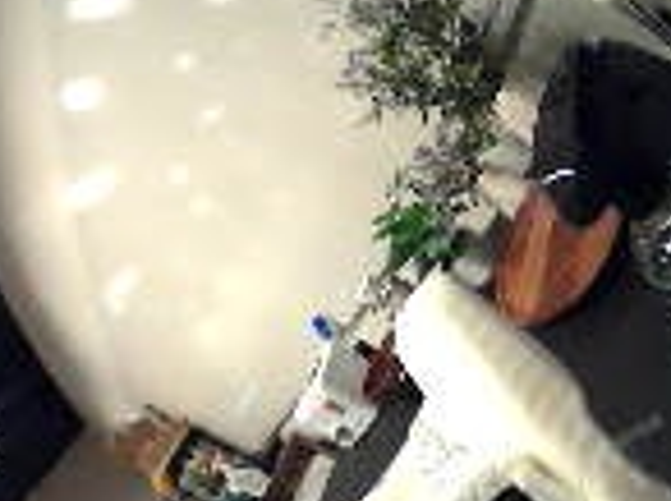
The spot at x=98, y=480 appears at a camera distance of 14ft.
The distance between the camera and the spot at x=149, y=218 comes out to 4ft.
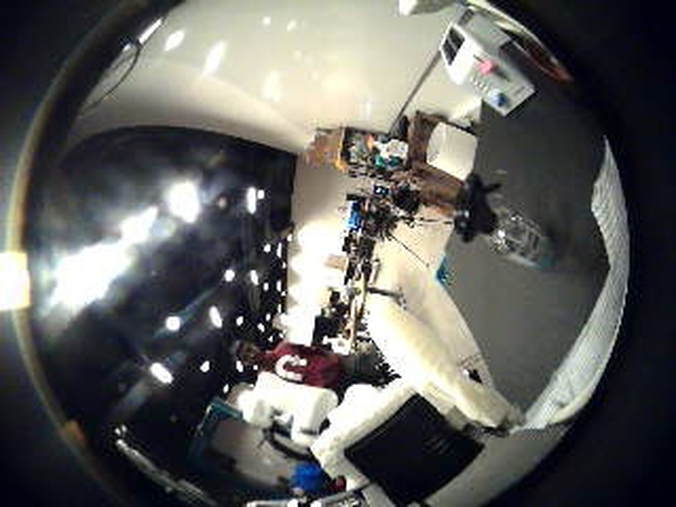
The spot at x=208, y=237 appears at a camera distance of 9ft.
The distance between the camera and the spot at x=341, y=239 comes out to 19ft.
